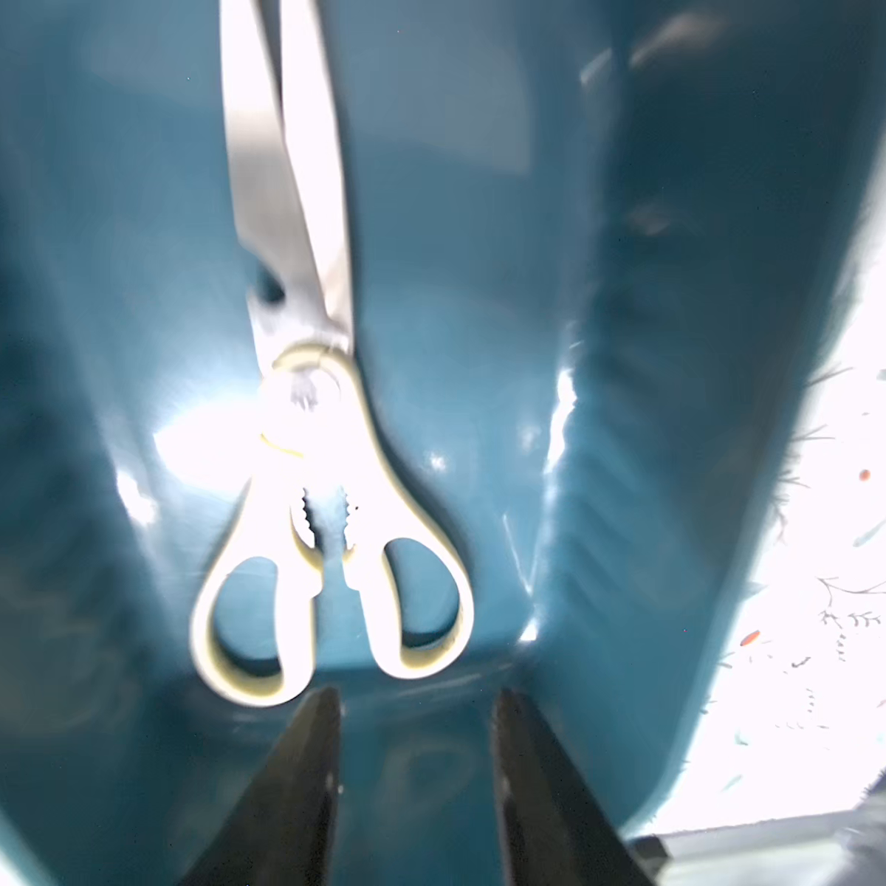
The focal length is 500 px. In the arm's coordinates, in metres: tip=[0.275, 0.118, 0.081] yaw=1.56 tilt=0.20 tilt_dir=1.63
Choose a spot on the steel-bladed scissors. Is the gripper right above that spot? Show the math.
Steel-bladed scissors: pixel (285, 155)
Going straight down, the gripper lands at: (385, 508)
Error right in the picture ~ -0.020 m
Error up in the picture ~ 0.091 m
Picture right, in the arm's axes = (cos(yaw), sin(yaw)) = (cos(1.56), sin(1.56)) = (0.011, 1.000)
Picture up, in the arm's axes = (-sin(yaw), cos(yaw)) = (-1.000, 0.011)
Move = error right * picture right + error up * picture up = -0.020 * (0.011, 1.000) + 0.091 * (-1.000, 0.011) = (-0.091, -0.019) m
Target = tip + move = (0.275, 0.118) + (-0.091, -0.019) = (0.184, 0.099) m
Length of the move = sqrt((-0.091)**2 + (-0.019)**2) = 0.093 m
Lined up (within 0.02 m)? 0.093 >= 0.02, so no
